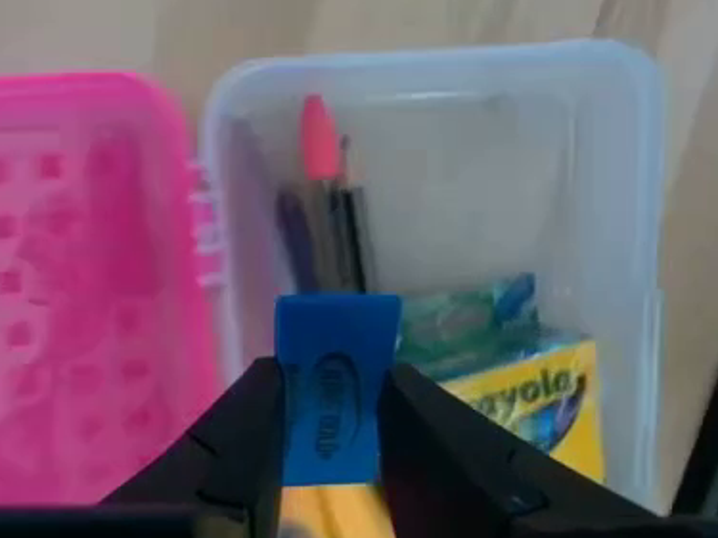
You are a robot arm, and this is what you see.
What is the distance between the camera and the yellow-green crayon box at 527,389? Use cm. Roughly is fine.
20 cm
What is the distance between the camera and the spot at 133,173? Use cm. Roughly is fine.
19 cm
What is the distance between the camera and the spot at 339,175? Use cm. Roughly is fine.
20 cm
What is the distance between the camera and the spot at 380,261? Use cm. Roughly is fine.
22 cm
